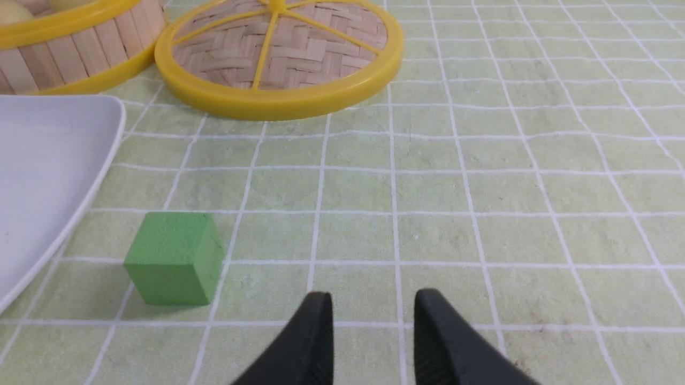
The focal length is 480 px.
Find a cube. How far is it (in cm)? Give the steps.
Pixel: (174, 257)
Edges: (125, 258), (222, 258)
Size in pixels = 222 - 125 = 97 px
Physical size ~ 5.1 cm
Distance = focal length * physical size / size in pixels = 480 * 5.1 / 97 = 25.2 cm
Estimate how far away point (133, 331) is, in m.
0.243
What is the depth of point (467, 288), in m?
0.260
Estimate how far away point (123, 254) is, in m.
0.280
